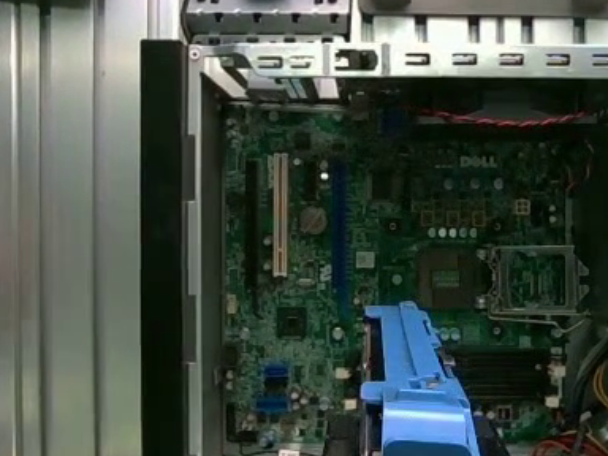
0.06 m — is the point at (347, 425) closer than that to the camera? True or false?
False.

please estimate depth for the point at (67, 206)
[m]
0.479 m.

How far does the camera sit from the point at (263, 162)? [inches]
17.6 in.

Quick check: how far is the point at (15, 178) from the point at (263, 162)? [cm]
18.6 cm.

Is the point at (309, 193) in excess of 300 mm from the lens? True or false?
True.

